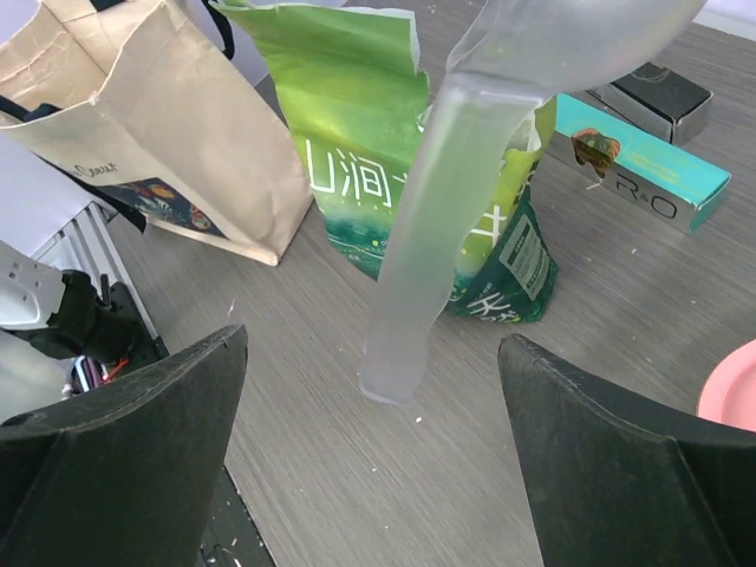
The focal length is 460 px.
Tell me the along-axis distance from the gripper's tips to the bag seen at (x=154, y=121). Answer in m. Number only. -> 0.305
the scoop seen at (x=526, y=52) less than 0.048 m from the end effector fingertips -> No
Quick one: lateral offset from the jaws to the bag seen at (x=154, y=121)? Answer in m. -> left by 0.208
